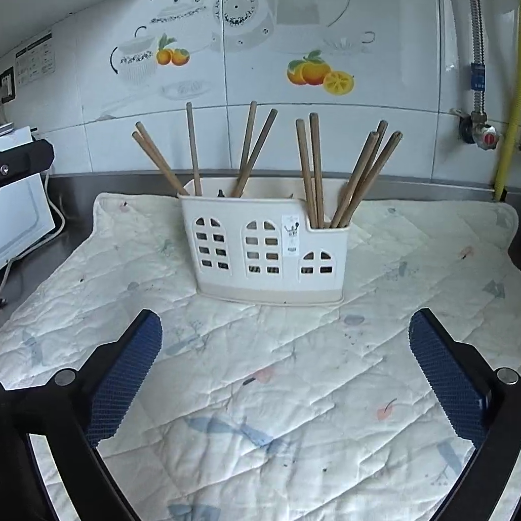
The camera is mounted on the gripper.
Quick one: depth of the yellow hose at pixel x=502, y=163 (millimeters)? Estimated at 403 millimeters.
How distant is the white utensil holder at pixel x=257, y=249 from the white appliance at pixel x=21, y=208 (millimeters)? Approximately 523 millimeters.
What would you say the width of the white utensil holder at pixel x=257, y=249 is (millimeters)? It's about 186 millimeters across.
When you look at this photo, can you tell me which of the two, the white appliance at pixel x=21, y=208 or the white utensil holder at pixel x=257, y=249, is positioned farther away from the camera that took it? It's the white appliance.
